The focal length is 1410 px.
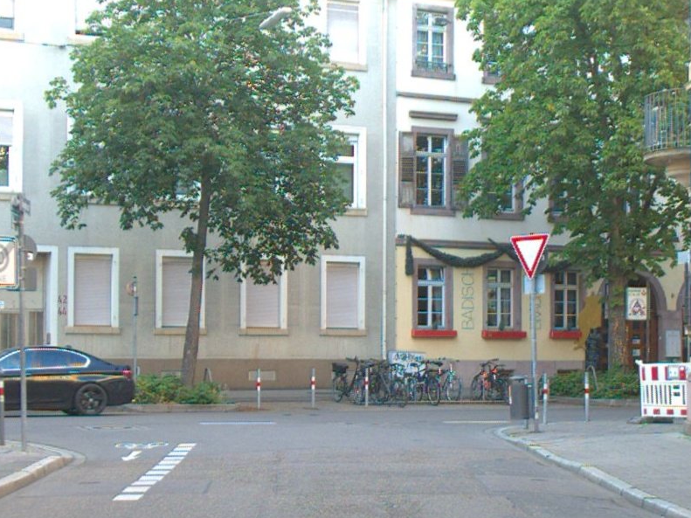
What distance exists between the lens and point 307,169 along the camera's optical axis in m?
33.7

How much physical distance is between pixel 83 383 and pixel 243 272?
8.20 metres

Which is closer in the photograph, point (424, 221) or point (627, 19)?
point (627, 19)

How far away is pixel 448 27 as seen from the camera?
44.3 metres

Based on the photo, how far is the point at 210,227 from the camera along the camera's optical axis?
34696mm

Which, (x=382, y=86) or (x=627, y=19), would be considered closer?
(x=627, y=19)

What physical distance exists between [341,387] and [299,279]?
4317 millimetres

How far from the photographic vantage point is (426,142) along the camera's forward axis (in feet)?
148

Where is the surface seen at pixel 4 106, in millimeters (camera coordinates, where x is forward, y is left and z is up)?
(38563, 9240, 3944)

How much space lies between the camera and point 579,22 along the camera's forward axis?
37.4 m

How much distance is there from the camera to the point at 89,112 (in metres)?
35.5

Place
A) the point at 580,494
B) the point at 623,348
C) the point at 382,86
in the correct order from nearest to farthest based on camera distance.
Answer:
the point at 580,494 < the point at 623,348 < the point at 382,86

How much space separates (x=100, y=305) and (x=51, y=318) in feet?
4.45

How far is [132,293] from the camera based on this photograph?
33.3m

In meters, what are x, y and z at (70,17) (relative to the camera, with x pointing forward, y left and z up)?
(39.37, 7.60, 6.34)

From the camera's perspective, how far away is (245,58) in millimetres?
36064

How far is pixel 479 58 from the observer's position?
40.1m

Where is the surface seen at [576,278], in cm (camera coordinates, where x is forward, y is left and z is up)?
(4581, -753, -61)

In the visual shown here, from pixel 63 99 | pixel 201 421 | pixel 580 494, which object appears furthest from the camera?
pixel 63 99

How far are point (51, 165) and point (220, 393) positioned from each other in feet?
29.1

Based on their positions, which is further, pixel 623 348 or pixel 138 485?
pixel 623 348

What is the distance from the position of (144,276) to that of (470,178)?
379 inches

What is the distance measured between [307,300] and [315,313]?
436mm
